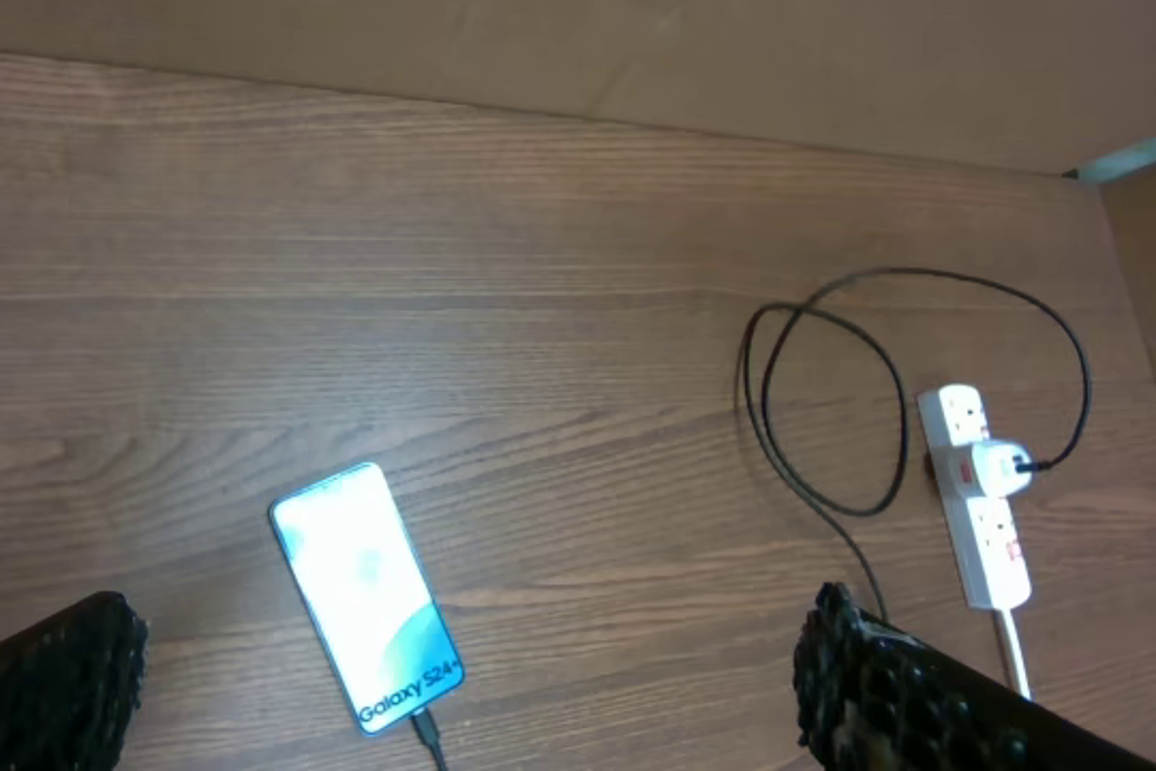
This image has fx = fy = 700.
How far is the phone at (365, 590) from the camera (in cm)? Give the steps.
Physical size: about 15.8 cm
Endpoints: (321, 483), (417, 712)
Apparent size = sqrt((417 - 321)^2 + (712 - 483)^2) = 248 px
Distance = focal length * physical size / apparent size = 700 * 15.8 / 248 = 44.6 cm
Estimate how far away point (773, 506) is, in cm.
58.8
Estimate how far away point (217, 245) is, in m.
0.470
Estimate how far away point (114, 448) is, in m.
0.421
